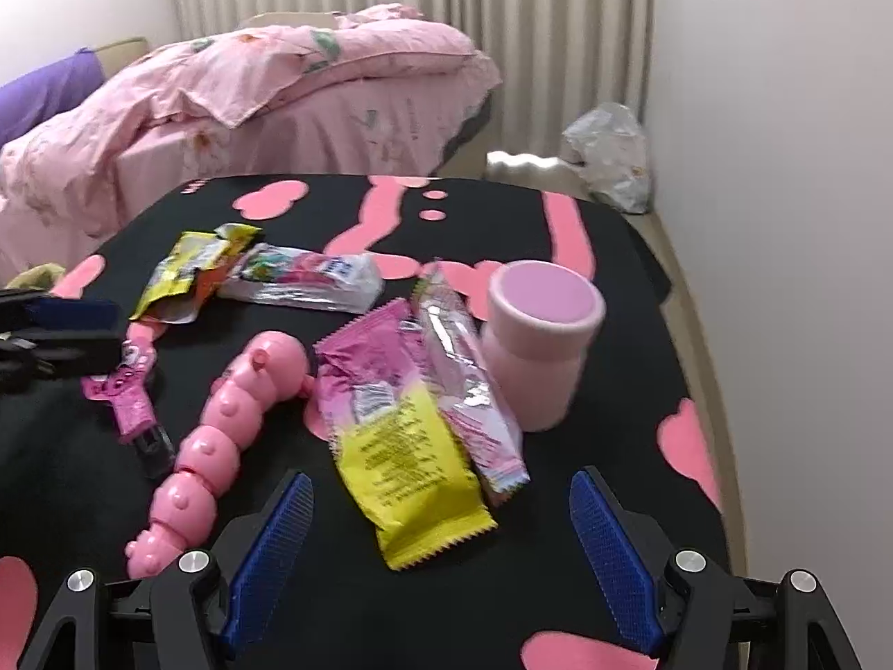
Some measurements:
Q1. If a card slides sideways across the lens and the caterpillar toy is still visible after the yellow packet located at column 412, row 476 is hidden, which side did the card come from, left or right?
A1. Right.

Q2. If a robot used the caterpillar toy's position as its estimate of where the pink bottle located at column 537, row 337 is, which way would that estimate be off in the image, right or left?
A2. Left.

